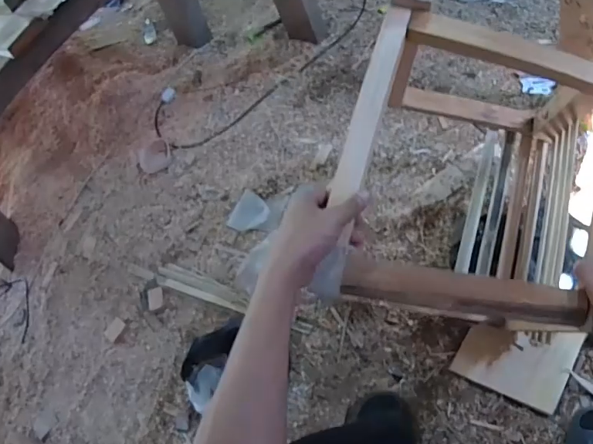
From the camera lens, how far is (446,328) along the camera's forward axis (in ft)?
2.602

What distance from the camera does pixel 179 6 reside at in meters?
1.411

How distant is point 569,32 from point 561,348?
1.949 feet

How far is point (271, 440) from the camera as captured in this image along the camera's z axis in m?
0.323

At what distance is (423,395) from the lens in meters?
0.771

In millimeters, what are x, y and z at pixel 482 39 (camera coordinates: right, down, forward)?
(213, -226, 515)

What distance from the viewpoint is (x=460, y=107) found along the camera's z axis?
81.2 centimetres

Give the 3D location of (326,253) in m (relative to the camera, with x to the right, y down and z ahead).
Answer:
(0.028, 0.030, 0.448)

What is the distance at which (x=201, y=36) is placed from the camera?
146.9 centimetres

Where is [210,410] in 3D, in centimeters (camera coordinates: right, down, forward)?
(-6.9, 13.3, 32.6)

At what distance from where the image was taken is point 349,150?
0.506 meters

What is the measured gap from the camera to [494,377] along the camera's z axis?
725mm

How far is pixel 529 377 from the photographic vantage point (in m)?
0.700
